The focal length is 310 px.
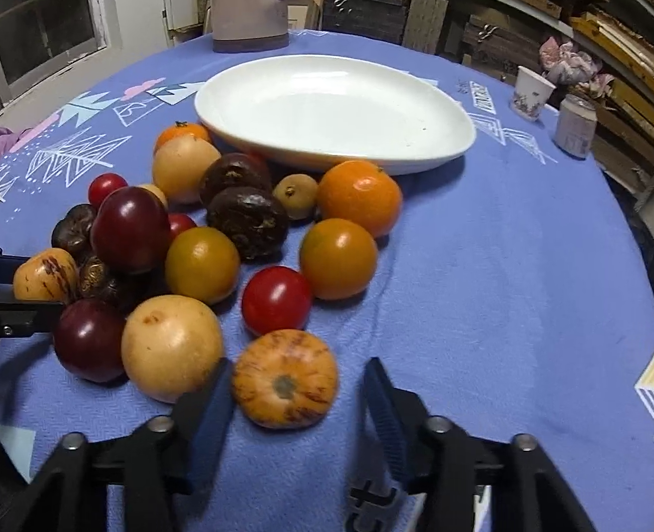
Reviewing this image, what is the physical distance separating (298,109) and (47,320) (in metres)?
0.272

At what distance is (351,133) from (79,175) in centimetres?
25.5

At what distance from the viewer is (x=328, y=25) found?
1168mm

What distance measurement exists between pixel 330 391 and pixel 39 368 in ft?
0.510

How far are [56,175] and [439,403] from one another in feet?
1.217

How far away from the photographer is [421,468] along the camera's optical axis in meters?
0.059

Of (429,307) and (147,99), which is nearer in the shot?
(429,307)

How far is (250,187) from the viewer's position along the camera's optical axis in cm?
14.6

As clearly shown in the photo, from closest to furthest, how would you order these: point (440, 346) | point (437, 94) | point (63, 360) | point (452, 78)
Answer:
point (63, 360) → point (440, 346) → point (437, 94) → point (452, 78)

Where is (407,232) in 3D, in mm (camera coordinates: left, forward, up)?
(-51, 189, 21)

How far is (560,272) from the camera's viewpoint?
0.610ft

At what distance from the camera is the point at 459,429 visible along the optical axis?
0.226ft

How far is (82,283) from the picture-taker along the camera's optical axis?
4.85 inches

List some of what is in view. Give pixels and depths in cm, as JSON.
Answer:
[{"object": "streaked orange fruit", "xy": [286, 378], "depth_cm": 10.1}, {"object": "plate", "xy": [333, 110], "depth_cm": 28.0}, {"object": "brown kiwi-like fruit", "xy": [296, 195], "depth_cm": 17.0}]

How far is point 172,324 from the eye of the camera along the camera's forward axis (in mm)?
100

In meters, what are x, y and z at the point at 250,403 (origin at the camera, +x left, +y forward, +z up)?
(0.027, 0.099, -0.049)

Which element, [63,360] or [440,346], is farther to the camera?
[440,346]

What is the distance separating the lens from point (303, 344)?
0.357 ft
